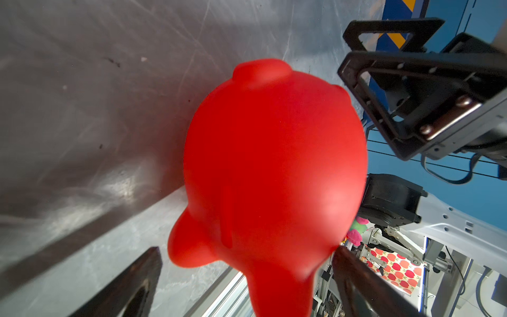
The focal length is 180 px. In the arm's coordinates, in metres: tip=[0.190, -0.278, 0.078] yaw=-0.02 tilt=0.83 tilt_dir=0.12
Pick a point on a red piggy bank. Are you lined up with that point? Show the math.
Red piggy bank: at (264, 238)
Spot straight below the gripper: (248, 256)
Offset right in the picture ≈ -0.003 m
Offset up in the picture ≈ 0.023 m
Picture right, in the arm's axes = (cos(yaw), sin(yaw)) = (cos(-0.02), sin(-0.02)) = (1.000, -0.020)
Picture up, in the arm's axes = (-sin(yaw), cos(yaw)) = (0.020, 1.000)
Move = offset right × picture right + offset up × picture up = -0.003 × (1.000, -0.020) + 0.023 × (0.020, 1.000) = (-0.003, 0.023) m
Goal = tip + move = (0.190, -0.278) + (-0.003, 0.023) = (0.187, -0.255) m
Length of the move = √((-0.003)² + 0.023²) = 0.023 m
Lined up (within 0.02 m)? 0.023 ≥ 0.02, so no
